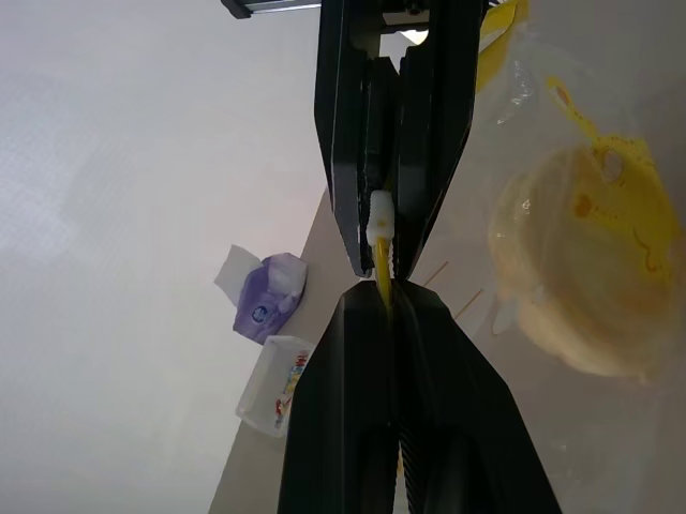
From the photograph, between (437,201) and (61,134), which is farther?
(61,134)

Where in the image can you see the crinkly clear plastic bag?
(546, 138)

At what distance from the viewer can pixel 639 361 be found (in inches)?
6.86

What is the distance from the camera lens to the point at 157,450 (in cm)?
77.3

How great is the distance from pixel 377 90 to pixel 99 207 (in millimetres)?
791

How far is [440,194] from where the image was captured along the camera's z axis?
90 mm

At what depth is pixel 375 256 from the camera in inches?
3.53

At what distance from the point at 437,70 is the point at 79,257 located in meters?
0.802

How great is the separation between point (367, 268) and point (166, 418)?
0.801 m

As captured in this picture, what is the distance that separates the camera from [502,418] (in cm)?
6.1

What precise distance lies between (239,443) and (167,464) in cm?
25.6

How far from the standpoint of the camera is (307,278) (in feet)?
2.289

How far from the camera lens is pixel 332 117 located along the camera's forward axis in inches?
3.49

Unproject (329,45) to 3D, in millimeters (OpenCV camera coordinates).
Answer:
(-3, -47, 93)

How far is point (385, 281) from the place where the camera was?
84 millimetres

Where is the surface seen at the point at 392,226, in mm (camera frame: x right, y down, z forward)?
(11, -7, 93)

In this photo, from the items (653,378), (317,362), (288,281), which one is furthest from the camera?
(288,281)

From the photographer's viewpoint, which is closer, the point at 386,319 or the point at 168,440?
the point at 386,319
